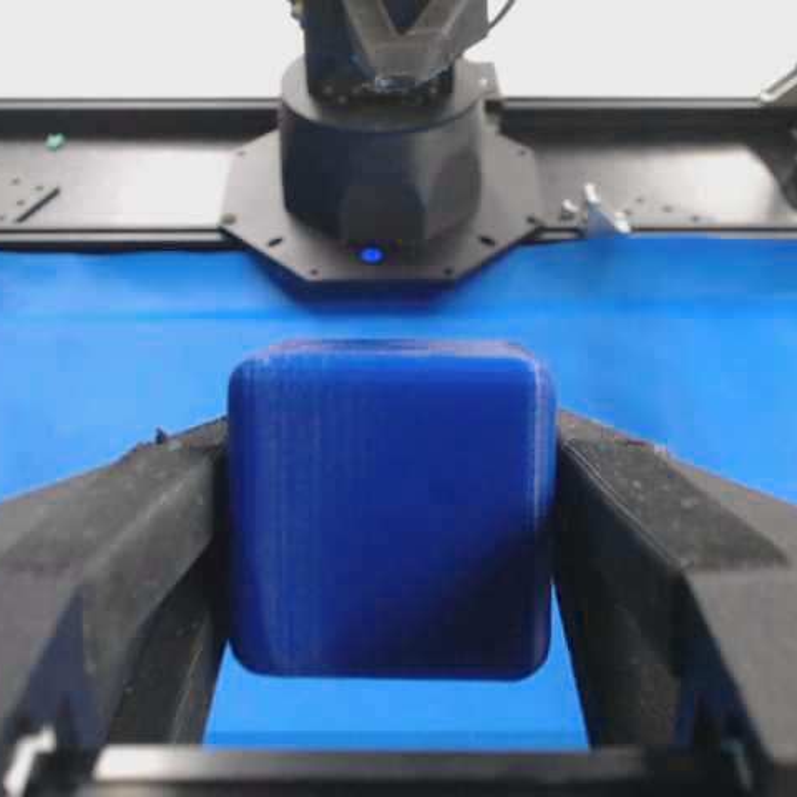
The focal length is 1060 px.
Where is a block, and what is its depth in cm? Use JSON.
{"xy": [391, 507], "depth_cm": 13.6}
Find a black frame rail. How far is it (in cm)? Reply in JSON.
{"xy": [70, 122], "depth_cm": 76.9}
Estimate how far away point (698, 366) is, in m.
0.579
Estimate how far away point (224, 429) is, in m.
0.150
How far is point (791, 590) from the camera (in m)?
0.090
